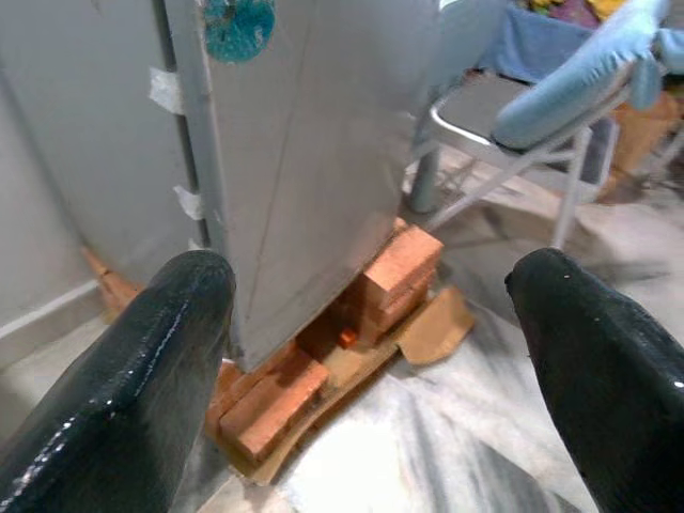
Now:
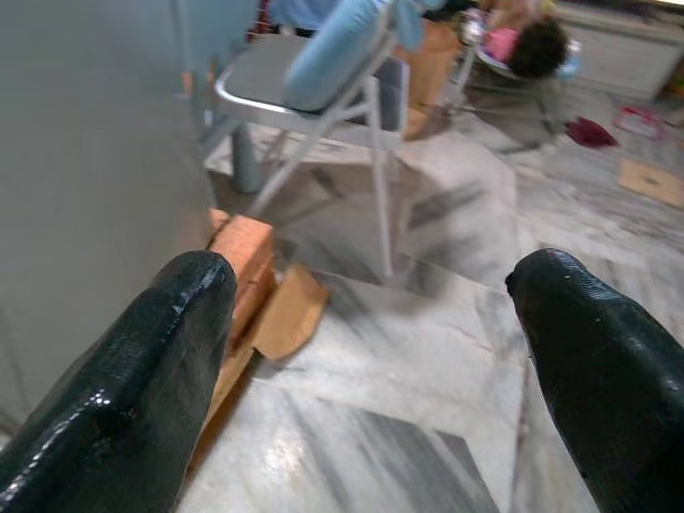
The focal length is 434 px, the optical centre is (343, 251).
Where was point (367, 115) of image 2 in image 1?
[570, 163]
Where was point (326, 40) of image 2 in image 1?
[555, 87]
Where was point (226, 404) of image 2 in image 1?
[359, 386]
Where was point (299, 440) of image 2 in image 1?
[415, 444]
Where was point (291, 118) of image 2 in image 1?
[492, 150]
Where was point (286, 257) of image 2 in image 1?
[442, 277]
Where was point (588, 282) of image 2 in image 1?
on the gripper
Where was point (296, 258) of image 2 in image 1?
[451, 281]
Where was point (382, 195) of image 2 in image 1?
[559, 243]
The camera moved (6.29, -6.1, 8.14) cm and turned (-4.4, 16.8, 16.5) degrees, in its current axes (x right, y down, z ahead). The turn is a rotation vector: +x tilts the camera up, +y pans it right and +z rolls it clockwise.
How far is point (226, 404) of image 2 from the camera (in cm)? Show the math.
In image 1: (359, 386)
Lens distortion: small
With the camera's turn undone = (359, 386) rotated by (4.4, -16.8, -16.5) degrees = (266, 361)
Disparity in y = 361 − 404 = -43 px
Pixels from centre = 361 − 251 = 110 px
Depth = (focal length × move down − pixels from centre × move ahead) / disparity = (434 × (-6.1) − 110 × 8.14) / (-43) = (-2647.4 − 895.4) / (-43) = -3542.8 / (-43) = 82.4 cm
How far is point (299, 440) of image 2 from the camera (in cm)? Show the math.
In image 1: (415, 444)
Lens distortion: small
With the camera's turn undone = (415, 444) rotated by (4.4, -16.8, -16.5) degrees = (333, 393)
Disparity in y = 393 − 440 = -47 px
Pixels from centre = 393 − 251 = 142 px
Depth = (focal length × move down − pixels from centre × move ahead) / disparity = (434 × (-6.1) − 142 × 8.14) / (-47) = (-2647.4 − 1155.88) / (-47) = -3803.28 / (-47) = 80.9 cm
